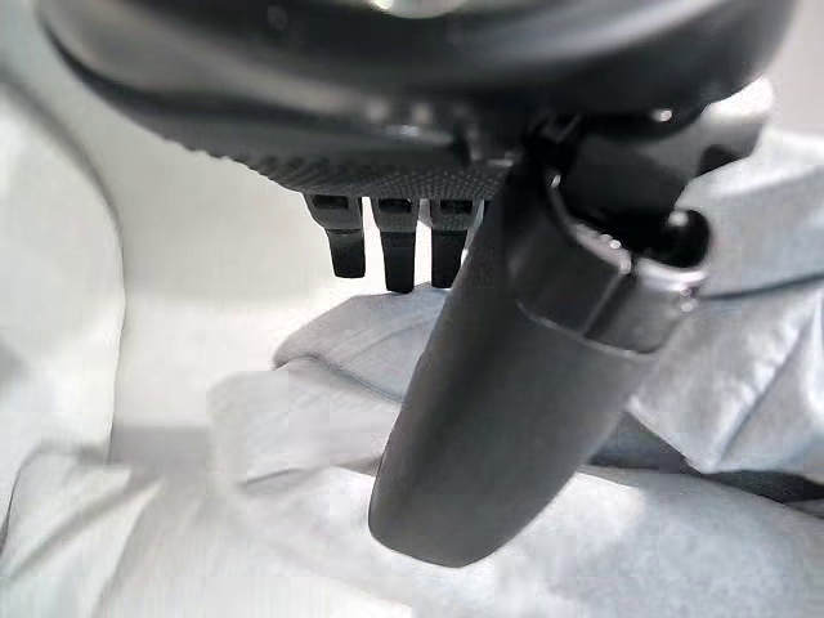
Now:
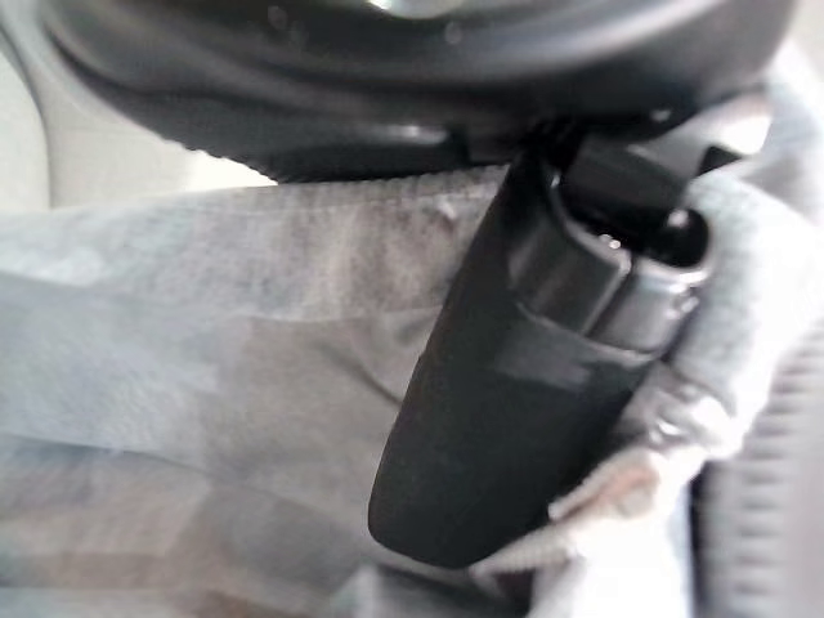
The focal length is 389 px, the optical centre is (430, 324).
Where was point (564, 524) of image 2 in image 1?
out of view
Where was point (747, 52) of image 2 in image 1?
on the gripper
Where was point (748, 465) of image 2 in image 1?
out of view
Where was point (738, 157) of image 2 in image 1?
on the gripper
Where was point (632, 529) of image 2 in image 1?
out of view
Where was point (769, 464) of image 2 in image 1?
out of view
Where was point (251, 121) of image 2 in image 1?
on the gripper
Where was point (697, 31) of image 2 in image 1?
on the gripper
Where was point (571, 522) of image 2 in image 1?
out of view
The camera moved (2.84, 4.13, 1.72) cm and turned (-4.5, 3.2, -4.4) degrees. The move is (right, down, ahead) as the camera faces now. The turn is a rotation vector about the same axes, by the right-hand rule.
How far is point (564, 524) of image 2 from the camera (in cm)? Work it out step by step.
Match in image 1: out of view, so can't triangulate
Depth: about 6.5 cm
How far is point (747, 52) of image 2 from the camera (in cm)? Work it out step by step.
Match in image 1: it moves with the camera, so can't triangulate
Depth: about 4.6 cm
